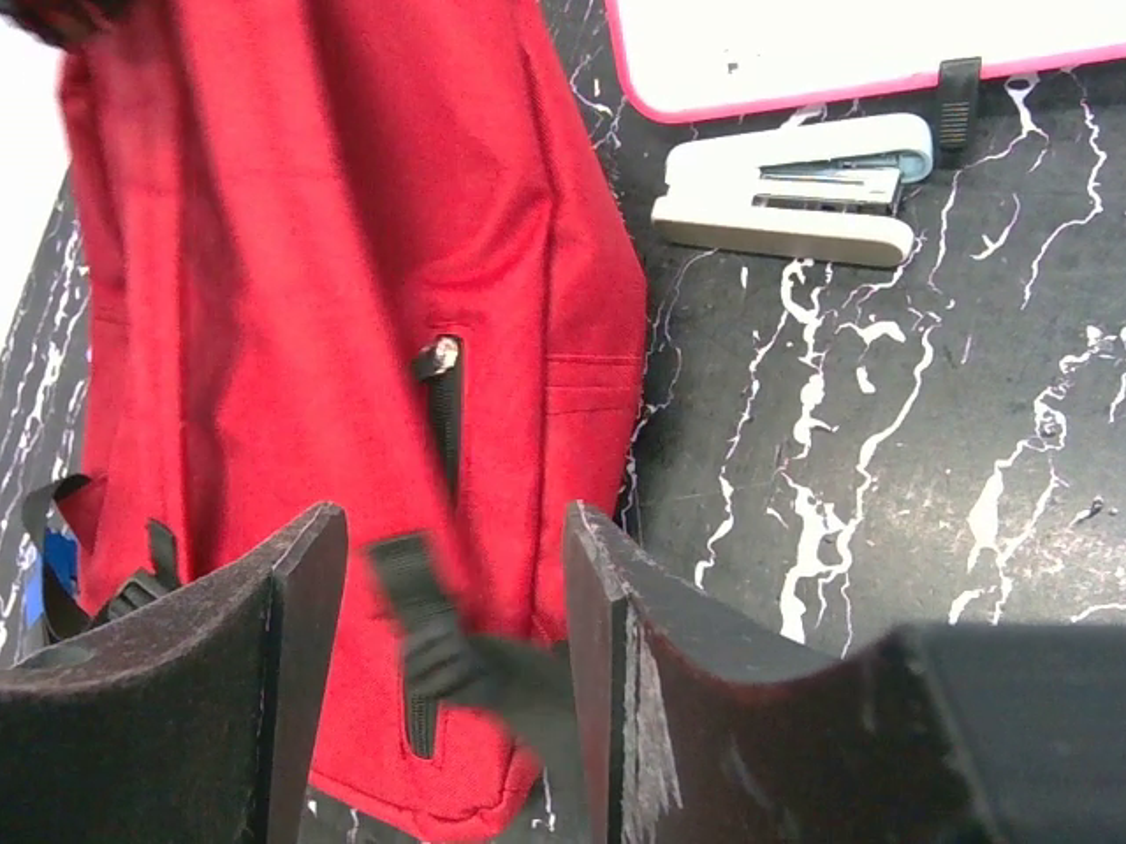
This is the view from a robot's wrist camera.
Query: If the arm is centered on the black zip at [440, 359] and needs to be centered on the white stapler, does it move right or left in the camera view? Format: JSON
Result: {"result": "right"}
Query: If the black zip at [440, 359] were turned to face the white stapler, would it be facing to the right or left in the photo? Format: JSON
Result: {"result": "right"}
